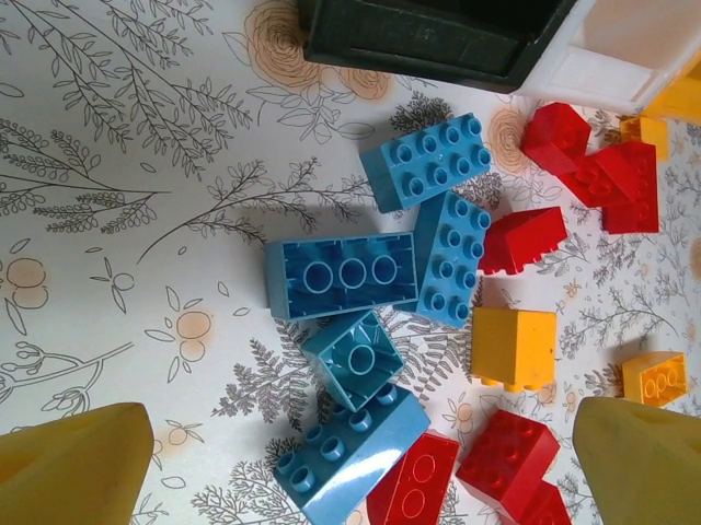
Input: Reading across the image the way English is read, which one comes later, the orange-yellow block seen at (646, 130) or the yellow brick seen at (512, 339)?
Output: the orange-yellow block
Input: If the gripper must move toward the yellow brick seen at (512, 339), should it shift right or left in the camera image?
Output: right
